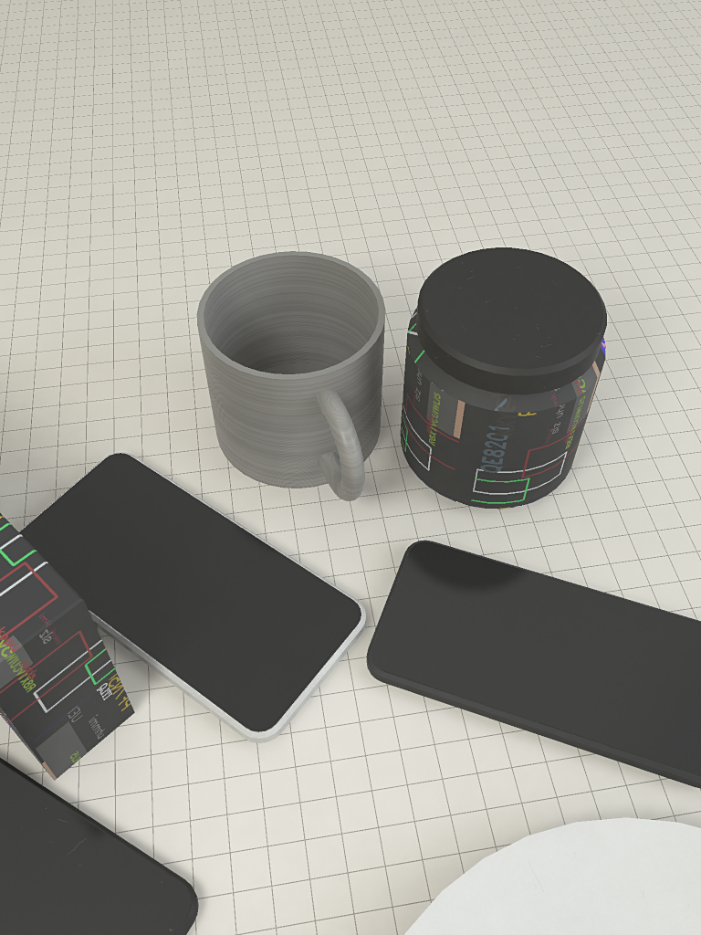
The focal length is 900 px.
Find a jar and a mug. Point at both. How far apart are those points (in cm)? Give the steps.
Jar: pixel (500, 375), depth ≈ 36.1 cm
Mug: pixel (295, 336), depth ≈ 47.2 cm
Gap across the image ≈ 9.4 cm
Depth gap = 47.2 − 36.1 = 11.1 cm
Straight-line distance = √(gap across the image² + depth gap²) = √(9.4² + 11.1²) = 14.5 cm
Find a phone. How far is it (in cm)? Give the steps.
Position in the image: (197, 594)
Opposite edges: (135, 654), (236, 521)
Size in the image = √((236 − 135)² + (654 − 521)²) = 167 px
Physical size ≈ 7.6 cm
Distance = focal length × physical size ÷ size in the image = 900 × 7.6 ÷ 167 = 41.0 cm
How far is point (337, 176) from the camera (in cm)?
60.0
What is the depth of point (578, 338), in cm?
37.0
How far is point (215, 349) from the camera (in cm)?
39.1
